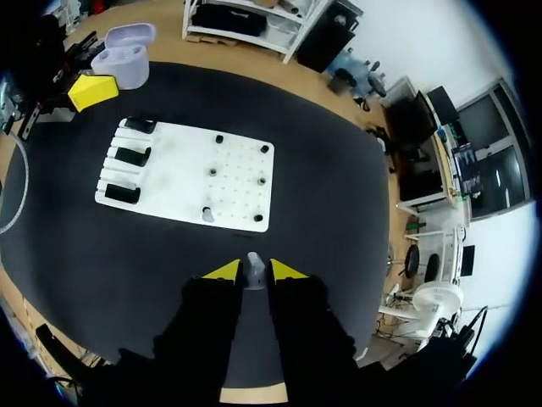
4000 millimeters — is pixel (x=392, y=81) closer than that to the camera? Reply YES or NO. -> YES
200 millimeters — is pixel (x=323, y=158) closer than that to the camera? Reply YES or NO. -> NO
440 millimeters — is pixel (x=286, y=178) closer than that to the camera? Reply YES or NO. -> YES
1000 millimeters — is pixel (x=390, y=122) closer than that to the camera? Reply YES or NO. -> NO
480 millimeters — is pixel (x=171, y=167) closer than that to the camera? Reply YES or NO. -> YES
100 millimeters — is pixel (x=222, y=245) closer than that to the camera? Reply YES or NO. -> NO
